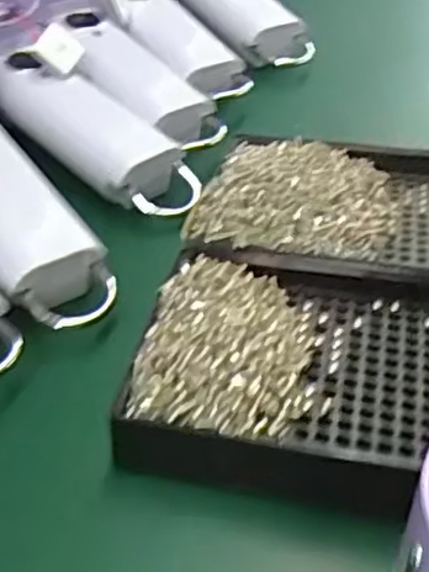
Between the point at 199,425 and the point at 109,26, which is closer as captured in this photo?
the point at 199,425

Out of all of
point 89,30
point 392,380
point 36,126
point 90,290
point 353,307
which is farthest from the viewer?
point 89,30

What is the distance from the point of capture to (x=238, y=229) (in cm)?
28.7

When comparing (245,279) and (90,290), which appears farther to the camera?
(90,290)

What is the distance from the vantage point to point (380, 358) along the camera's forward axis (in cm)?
25.1

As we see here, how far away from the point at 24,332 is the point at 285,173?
124mm

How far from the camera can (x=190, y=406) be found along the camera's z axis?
221 millimetres

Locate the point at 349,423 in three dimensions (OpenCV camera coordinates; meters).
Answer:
(0.040, 0.041, 0.229)

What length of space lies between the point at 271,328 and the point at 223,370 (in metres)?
0.03

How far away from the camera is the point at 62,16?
0.43 meters

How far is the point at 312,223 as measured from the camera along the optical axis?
0.970 ft

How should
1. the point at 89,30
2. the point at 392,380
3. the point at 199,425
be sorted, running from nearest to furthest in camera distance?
the point at 199,425 → the point at 392,380 → the point at 89,30

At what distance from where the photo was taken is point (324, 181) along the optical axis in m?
0.32

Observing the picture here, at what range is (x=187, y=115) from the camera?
0.38 meters

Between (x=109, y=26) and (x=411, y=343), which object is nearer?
(x=411, y=343)

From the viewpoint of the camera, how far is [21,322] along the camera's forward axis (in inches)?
10.64

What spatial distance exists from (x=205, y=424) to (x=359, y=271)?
0.297 ft

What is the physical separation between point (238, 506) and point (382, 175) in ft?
0.56

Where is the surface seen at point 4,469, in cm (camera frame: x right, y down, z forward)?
(-6.9, 6.0, 24.6)

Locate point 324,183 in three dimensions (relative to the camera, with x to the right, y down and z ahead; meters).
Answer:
(0.044, -0.041, 0.316)

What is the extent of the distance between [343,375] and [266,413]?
0.102ft

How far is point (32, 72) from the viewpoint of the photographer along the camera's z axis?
0.37 m
